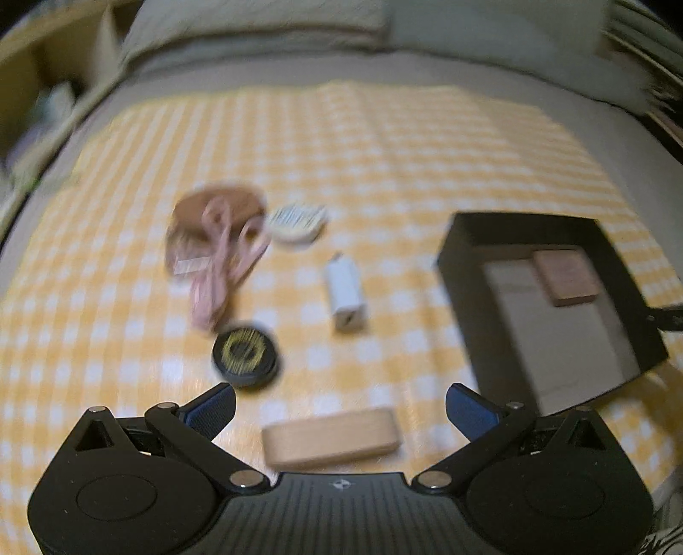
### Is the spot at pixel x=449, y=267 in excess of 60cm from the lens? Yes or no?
no

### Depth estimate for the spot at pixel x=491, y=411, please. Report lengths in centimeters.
Approximately 9.8cm.

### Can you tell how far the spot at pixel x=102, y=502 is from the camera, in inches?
About 1.6in from the camera.

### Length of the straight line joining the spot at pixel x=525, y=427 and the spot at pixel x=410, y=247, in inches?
Just about 9.8in.

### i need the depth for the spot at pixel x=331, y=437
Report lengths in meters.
Close to 0.179m.

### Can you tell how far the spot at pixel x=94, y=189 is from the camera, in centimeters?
Somewhere near 32.4cm.

